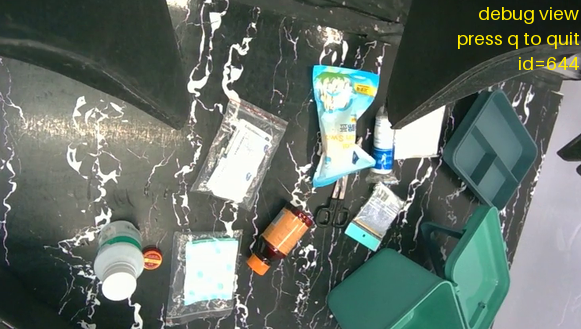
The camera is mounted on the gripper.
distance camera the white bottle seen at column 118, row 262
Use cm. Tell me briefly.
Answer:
Its depth is about 32.0 centimetres.
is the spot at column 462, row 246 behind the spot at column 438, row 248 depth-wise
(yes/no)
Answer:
no
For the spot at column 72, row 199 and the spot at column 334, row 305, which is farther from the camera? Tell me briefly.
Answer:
The spot at column 334, row 305.
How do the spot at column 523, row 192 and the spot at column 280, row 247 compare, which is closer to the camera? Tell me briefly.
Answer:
It's the spot at column 280, row 247.
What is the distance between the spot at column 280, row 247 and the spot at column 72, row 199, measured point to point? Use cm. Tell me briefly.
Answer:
Approximately 24.5 centimetres.
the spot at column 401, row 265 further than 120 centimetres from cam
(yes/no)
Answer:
no
